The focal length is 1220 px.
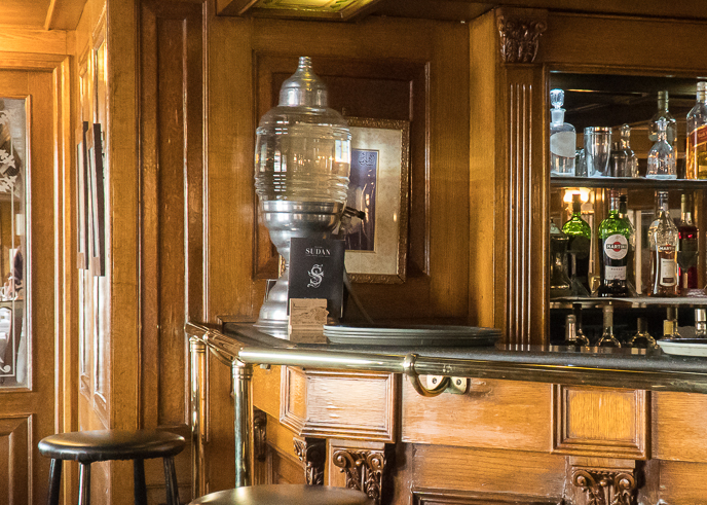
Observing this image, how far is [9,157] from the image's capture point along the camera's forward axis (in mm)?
5690

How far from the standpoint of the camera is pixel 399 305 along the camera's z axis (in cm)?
413

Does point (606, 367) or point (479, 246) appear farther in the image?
point (479, 246)

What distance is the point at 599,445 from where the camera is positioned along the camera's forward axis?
2616 millimetres

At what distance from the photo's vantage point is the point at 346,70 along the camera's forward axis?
4114 mm

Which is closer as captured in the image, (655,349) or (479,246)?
(655,349)

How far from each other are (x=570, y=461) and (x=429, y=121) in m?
1.76

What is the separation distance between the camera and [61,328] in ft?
18.4

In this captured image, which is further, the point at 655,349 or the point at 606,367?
the point at 655,349

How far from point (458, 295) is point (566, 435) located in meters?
1.57

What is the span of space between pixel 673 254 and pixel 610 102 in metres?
0.60

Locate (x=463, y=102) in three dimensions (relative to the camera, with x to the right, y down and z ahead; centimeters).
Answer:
(38, -51, 422)

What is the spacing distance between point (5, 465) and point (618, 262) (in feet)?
9.65

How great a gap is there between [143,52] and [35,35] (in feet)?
5.64

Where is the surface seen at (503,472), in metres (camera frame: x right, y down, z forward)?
(0.34, 0.50, 2.76)

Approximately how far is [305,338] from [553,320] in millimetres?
1409

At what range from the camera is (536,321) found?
4.06 meters

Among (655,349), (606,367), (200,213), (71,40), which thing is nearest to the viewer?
(606,367)

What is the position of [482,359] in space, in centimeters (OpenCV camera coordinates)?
(28, 23, 262)

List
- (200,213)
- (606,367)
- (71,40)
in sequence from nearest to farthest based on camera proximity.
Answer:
(606,367) → (200,213) → (71,40)

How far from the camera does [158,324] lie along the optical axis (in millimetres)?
4012

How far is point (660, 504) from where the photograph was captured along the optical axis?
259cm

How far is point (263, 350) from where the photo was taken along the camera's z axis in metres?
2.92
